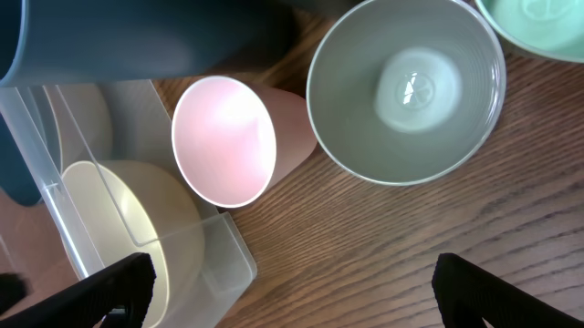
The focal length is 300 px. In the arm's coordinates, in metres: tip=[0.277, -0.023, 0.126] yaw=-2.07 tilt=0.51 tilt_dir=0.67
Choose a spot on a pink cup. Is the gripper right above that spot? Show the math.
Pink cup: pixel (244, 138)
Going straight down, the gripper lands at: (376, 172)
Offset right in the image ≈ -0.091 m
Offset up in the image ≈ 0.023 m
Image right, in the arm's axes = (cos(yaw), sin(yaw)) = (cos(-2.07), sin(-2.07)) = (-0.479, -0.878)
Image up, in the arm's axes = (-sin(yaw), cos(yaw)) = (0.878, -0.479)
Move = offset right · image right + offset up · image up = -0.091 · (-0.479, -0.878) + 0.023 · (0.878, -0.479) = (0.064, 0.069) m
Goal = tip + move = (0.277, -0.023) + (0.064, 0.069) = (0.341, 0.046) m
Distance to move = √(0.064² + 0.069²) = 0.094 m
Lined up (within 0.02 m)? 0.094 ≥ 0.02, so no
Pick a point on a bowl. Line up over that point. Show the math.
Bowl: pixel (408, 76)
Going straight down, the gripper lands at: (376, 172)
Offset right in the image ≈ 0.016 m
Offset up in the image ≈ 0.067 m
Image right, in the arm's axes = (cos(yaw), sin(yaw)) = (cos(-2.07), sin(-2.07)) = (-0.479, -0.878)
Image up, in the arm's axes = (-sin(yaw), cos(yaw)) = (0.878, -0.479)
Move = offset right · image right + offset up · image up = 0.016 · (-0.479, -0.878) + 0.067 · (0.878, -0.479) = (0.051, -0.046) m
Goal = tip + move = (0.277, -0.023) + (0.051, -0.046) = (0.328, -0.069) m
Distance to move = √(0.051² + (-0.046)²) = 0.069 m
Lined up before moving (within 0.02 m)? 0.069 ≥ 0.02, so no
